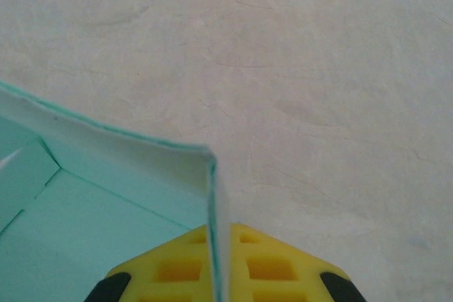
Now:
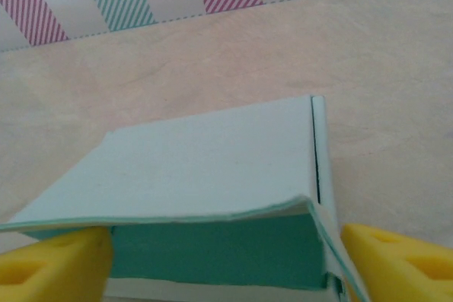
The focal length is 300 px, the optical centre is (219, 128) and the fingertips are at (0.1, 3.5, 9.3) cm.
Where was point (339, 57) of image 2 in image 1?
[349, 83]
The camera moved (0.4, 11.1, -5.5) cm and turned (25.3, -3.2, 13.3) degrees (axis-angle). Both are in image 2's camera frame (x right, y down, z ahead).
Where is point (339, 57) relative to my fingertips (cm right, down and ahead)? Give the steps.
Same point in image 1: (349, 83)
Lens distortion: small
Corrected for the turn = (349, 83) rotated by (-25.3, 3.2, -13.3) degrees = (372, 185)
Shift in y = 185 - 57 = 128 px
Pixels from centre = 185 - 128 = 57 px
Depth = (focal length · move down - pixels from centre · move ahead) / shift = (300 · 11.1 - 57 · (-5.5)) / 128 = (3330 - (-313.5)) / 128 = 3643.5 / 128 = 28.5 cm
Right of the camera = (x - centre x) · depth / focal length = (339 - 219) · 28.5 / 300 = 11.4 cm
Down from the camera = (y - centre y) · depth / focal length = (57 - 128) · 28.5 / 300 = -6.7 cm
Offset = (right, down, depth) - fingertips = (11.4, -6.7, 28.5) - (0.1, 3.5, 9.3) = (11.3, -10.2, 19.2) cm
Is that point where the fingertips would close? no
